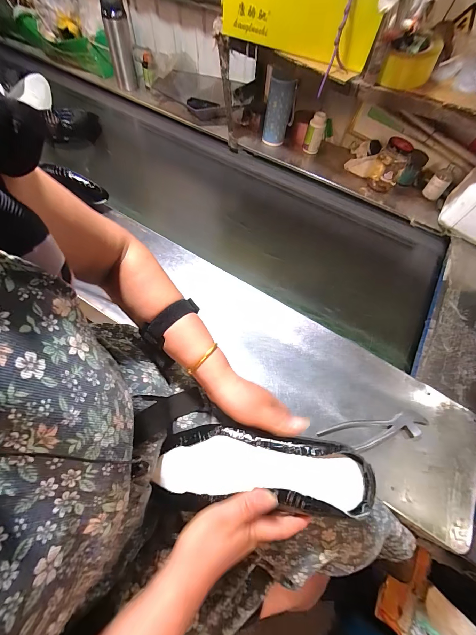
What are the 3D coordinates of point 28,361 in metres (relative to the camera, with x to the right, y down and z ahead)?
(-0.125, 0.027, 0.166)

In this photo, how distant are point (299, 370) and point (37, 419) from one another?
42.6 centimetres

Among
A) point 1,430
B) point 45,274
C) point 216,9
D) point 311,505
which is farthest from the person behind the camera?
point 216,9

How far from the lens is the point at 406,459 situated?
45.1 cm

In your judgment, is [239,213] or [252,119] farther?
[252,119]

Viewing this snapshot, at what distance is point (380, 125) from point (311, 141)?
0.202 metres

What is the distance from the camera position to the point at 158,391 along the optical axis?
0.381 metres

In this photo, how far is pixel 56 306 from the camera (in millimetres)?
195

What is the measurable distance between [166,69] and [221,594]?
53.87 inches

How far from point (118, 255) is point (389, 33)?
25.55 inches

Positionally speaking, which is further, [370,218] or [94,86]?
[94,86]

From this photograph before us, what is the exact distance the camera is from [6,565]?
0.512 ft

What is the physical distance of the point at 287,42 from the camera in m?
0.666

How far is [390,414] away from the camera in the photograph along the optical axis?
47.7cm

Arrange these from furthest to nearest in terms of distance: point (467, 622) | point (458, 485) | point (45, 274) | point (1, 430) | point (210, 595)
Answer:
point (467, 622) → point (458, 485) → point (210, 595) → point (45, 274) → point (1, 430)

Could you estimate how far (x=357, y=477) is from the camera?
0.288 meters

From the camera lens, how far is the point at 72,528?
198 mm

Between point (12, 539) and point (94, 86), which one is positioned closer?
point (12, 539)

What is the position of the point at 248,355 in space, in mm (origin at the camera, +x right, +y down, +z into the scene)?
(20, 73, 535)

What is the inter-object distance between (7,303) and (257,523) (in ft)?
0.982

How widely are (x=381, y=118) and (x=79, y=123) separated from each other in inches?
35.51

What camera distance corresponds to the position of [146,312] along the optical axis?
346 mm

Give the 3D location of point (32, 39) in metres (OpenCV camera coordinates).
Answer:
(-0.750, -1.018, 1.014)
